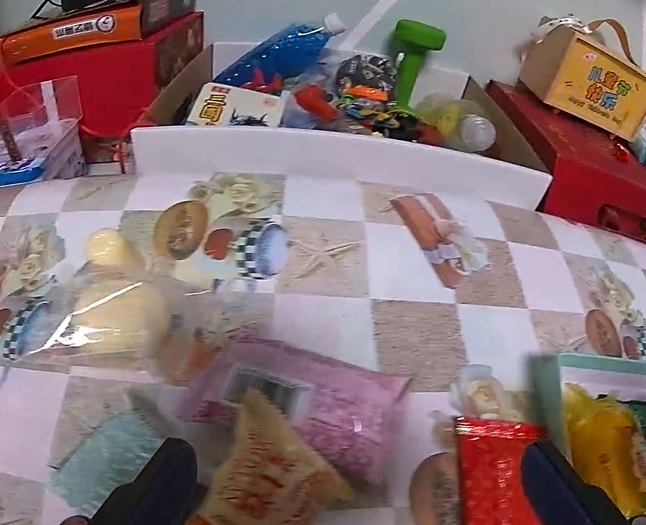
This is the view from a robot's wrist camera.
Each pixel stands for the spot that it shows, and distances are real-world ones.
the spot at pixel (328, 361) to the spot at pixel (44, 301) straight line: 0.201 m
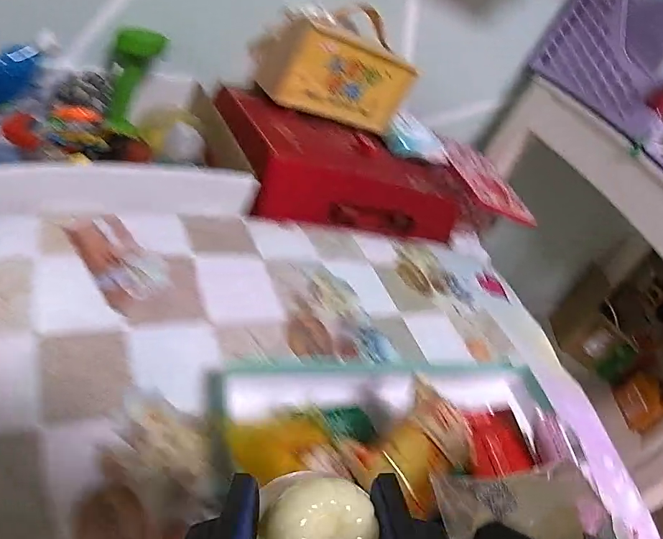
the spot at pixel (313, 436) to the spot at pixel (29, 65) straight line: 0.536 m
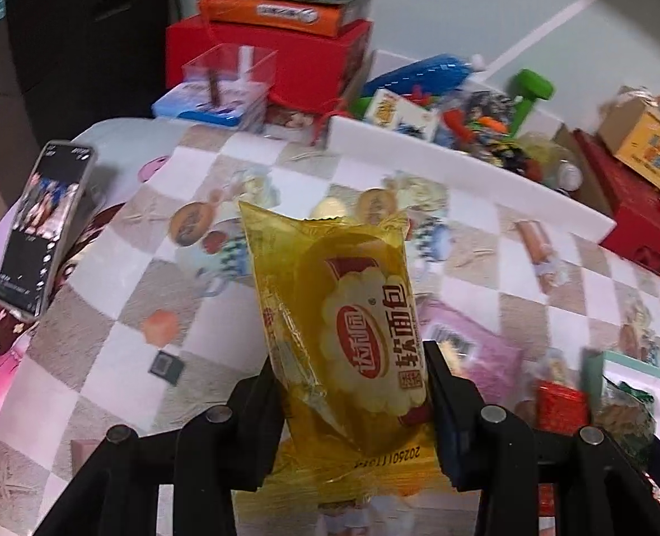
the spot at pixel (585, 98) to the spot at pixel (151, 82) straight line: 0.803 m
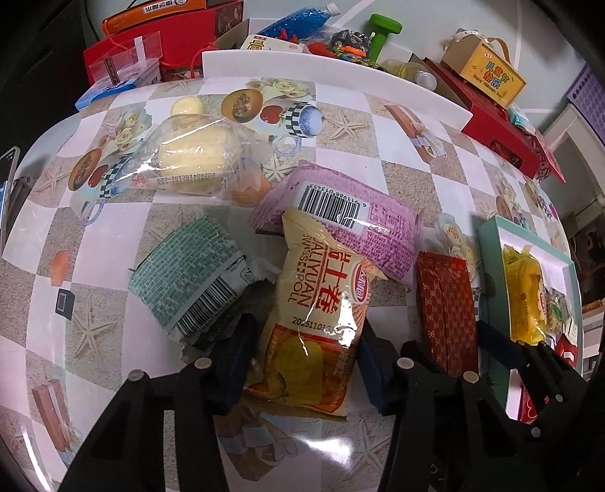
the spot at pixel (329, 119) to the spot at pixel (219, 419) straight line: 0.254 m
